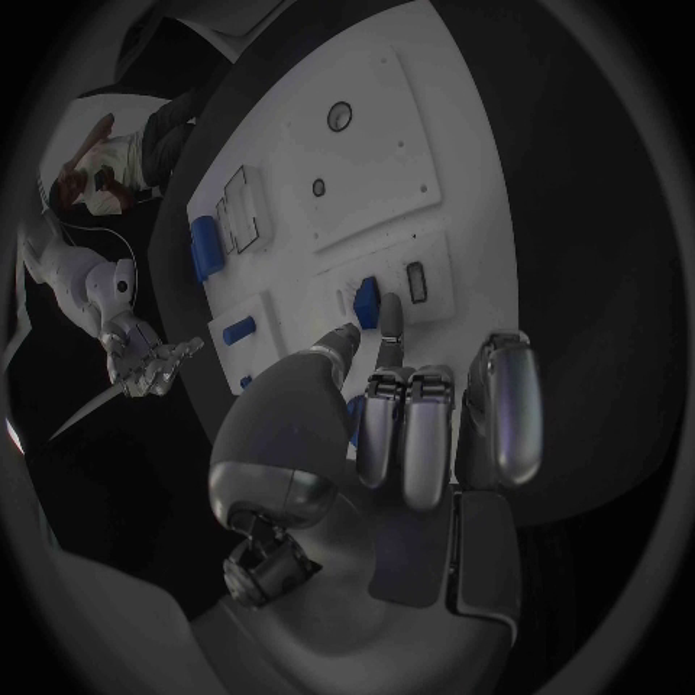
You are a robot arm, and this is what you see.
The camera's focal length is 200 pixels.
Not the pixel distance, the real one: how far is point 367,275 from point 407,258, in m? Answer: 0.03 m.
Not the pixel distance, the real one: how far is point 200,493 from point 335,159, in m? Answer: 0.99 m.
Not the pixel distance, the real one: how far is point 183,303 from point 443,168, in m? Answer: 0.48 m.
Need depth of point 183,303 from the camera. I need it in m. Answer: 0.33 m.
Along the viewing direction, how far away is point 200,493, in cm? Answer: 60 cm.
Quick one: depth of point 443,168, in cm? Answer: 11 cm.
